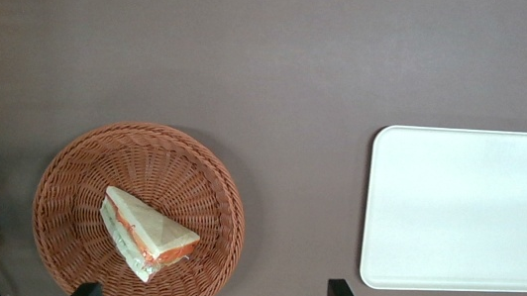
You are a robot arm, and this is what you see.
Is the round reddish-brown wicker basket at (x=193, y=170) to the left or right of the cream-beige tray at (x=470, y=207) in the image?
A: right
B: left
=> B
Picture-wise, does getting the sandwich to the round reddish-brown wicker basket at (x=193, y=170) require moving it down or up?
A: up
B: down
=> A
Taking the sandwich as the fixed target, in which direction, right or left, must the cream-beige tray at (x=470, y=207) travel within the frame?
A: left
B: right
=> A
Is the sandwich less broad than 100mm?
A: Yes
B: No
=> A
